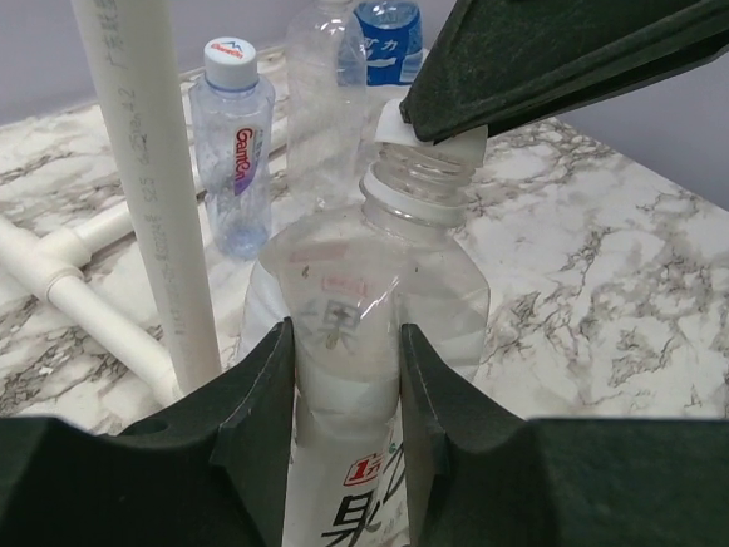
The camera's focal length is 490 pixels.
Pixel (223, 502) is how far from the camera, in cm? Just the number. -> 7.4
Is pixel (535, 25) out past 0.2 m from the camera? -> No
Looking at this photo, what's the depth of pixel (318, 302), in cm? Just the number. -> 13.9
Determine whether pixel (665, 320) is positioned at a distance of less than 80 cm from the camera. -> Yes
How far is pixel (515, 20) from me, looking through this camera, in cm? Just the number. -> 11.0
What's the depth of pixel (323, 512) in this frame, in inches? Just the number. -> 6.0
